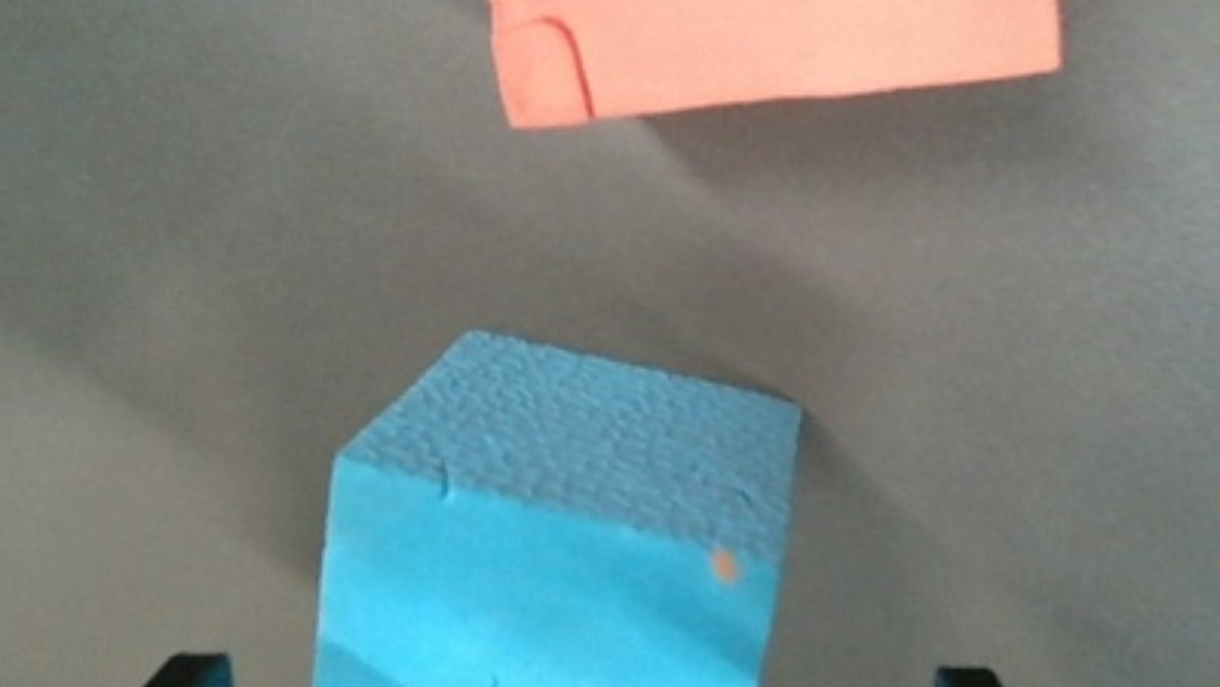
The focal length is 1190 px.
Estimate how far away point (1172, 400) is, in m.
0.194
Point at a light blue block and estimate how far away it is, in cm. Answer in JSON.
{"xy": [541, 682], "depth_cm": 15.2}
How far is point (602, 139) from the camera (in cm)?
19.8
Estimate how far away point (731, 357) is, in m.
0.203
